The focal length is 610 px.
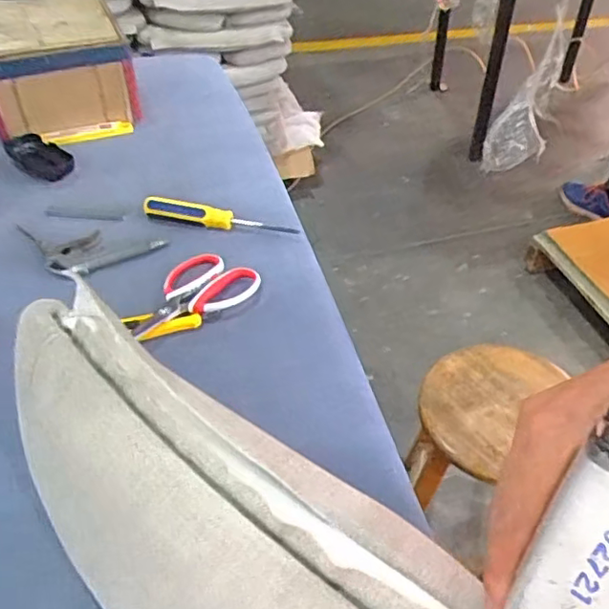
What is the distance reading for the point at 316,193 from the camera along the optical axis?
2.28 metres

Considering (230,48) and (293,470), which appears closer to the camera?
(293,470)

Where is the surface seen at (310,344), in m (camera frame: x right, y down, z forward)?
(0.007, 0.045, 0.671)

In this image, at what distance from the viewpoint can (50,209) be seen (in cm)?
82.1

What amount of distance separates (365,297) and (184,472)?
62.11 inches

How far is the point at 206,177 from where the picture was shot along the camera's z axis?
2.904ft

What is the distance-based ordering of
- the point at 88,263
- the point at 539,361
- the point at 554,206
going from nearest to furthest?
the point at 88,263
the point at 539,361
the point at 554,206

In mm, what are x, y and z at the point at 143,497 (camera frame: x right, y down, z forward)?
(-84, 102, 320)

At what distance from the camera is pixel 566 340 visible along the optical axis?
5.486 ft

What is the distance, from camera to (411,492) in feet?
1.75

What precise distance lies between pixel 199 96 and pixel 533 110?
1.44m

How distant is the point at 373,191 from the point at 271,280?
5.018 feet

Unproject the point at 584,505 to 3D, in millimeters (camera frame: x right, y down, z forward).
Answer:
(100, 72, 211)

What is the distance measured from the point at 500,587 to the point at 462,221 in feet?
6.44

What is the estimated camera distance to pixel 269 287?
0.72 metres

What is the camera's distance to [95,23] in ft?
3.28

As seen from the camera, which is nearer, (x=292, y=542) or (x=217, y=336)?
(x=292, y=542)

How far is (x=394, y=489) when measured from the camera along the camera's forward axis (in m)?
0.54

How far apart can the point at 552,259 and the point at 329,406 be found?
1448mm

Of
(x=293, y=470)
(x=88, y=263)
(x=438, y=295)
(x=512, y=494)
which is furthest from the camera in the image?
(x=438, y=295)

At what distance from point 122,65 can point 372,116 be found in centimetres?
191.4

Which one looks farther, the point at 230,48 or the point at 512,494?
the point at 230,48

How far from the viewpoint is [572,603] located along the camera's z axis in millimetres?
215
